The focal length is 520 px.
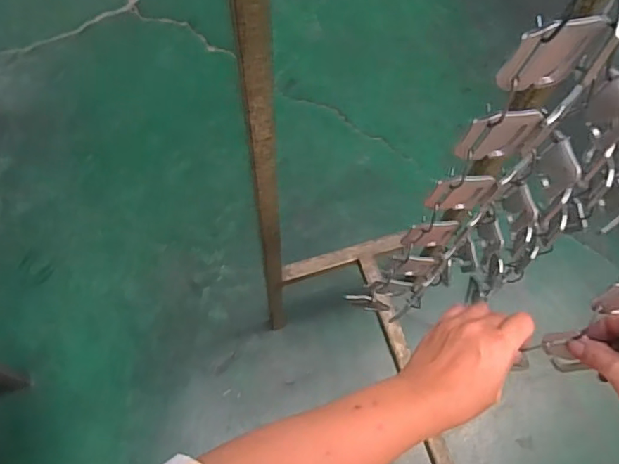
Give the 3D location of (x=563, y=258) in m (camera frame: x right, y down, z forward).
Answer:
(0.681, 0.071, 1.406)

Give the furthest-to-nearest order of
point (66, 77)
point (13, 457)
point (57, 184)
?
point (66, 77), point (57, 184), point (13, 457)

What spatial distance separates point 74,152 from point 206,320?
0.63 metres

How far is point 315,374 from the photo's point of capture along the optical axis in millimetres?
1288

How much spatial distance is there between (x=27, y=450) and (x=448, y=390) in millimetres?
1135

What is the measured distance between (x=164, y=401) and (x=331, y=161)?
819 mm

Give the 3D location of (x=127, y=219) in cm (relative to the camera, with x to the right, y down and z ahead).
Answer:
(-47.8, -3.2, 137.8)

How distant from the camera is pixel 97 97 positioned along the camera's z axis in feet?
5.07

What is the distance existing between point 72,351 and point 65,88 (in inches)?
31.31

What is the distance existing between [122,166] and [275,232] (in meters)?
0.80

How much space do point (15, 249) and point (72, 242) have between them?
14.3 centimetres

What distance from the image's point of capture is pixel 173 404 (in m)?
1.21

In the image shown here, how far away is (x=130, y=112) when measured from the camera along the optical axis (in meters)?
1.52

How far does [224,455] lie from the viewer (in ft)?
1.03

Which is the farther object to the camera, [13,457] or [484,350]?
[13,457]

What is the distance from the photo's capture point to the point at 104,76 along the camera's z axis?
157.5 centimetres

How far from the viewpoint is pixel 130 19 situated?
1.70 m

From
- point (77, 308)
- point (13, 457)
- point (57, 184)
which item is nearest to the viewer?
point (13, 457)

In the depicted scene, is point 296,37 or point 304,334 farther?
point 296,37

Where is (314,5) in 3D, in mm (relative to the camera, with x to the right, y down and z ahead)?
(18, -758, 1757)

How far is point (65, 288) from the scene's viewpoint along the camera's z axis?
4.298ft

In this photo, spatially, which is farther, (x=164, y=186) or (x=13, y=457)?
(x=164, y=186)

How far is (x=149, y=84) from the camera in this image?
61.00 inches
